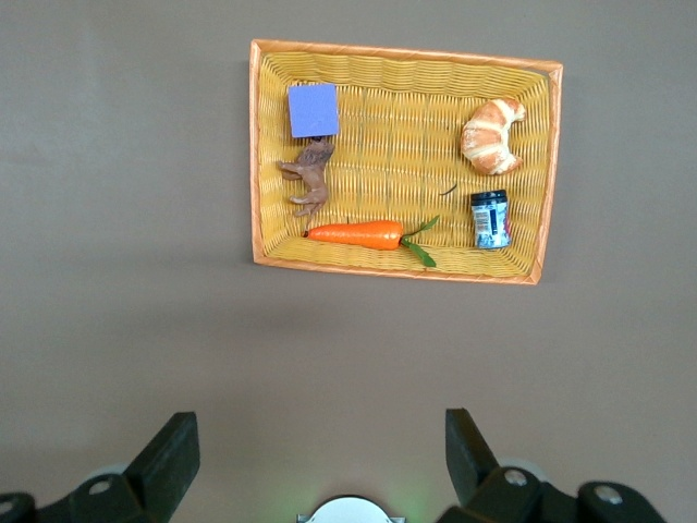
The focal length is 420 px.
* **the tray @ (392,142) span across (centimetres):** 39.3
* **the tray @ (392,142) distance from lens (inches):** 23.5
